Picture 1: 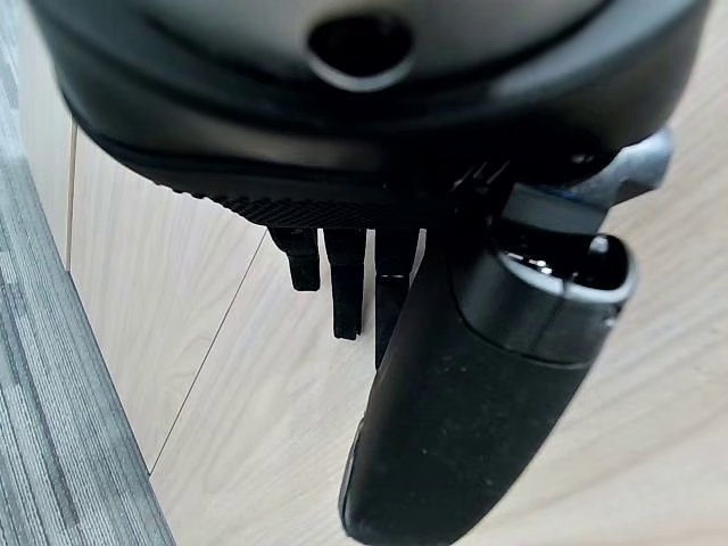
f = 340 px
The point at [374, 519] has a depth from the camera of 4 in.
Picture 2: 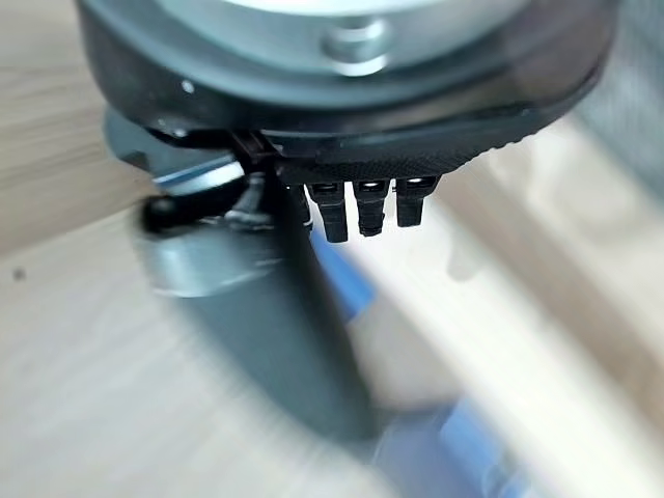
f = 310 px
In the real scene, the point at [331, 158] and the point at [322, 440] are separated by 3 in, point to point.
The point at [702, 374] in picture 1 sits 4 in from the camera.
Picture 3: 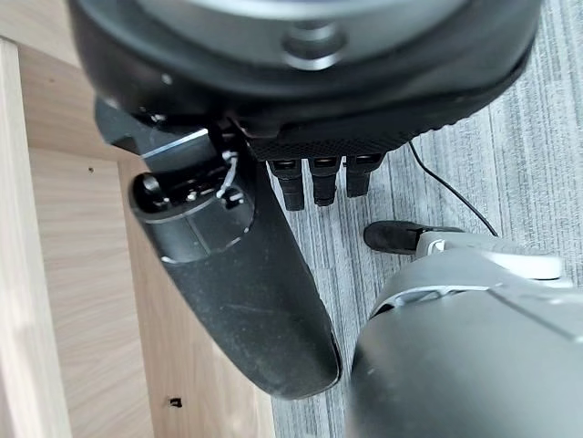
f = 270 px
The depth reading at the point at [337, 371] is 5 in.
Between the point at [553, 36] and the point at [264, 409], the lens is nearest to the point at [553, 36].
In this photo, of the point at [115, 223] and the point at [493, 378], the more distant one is the point at [115, 223].
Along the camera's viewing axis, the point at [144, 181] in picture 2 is 19 in out.
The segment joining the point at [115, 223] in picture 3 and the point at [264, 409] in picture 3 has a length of 22 in.
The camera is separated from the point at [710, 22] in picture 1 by 3 in.
